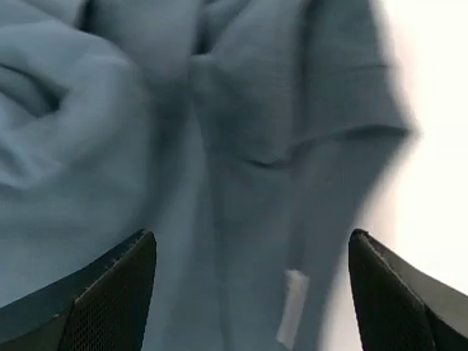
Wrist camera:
which direction does the small white label near (295,279) need to be dragged to reach the cloth near (41,113), right or left?

left

Up or down: where is the small white label near (295,279) in the image relative to the cloth near (41,113)?

down

